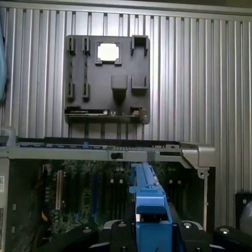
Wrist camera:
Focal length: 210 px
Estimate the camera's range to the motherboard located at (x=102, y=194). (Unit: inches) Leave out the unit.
18.9
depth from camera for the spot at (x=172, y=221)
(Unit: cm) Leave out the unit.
10.4
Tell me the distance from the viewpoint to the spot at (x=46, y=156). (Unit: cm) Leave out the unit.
33.3
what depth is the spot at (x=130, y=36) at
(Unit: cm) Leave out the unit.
51.8
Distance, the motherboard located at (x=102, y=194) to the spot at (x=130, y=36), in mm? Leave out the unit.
390
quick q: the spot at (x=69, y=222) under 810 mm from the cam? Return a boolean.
true
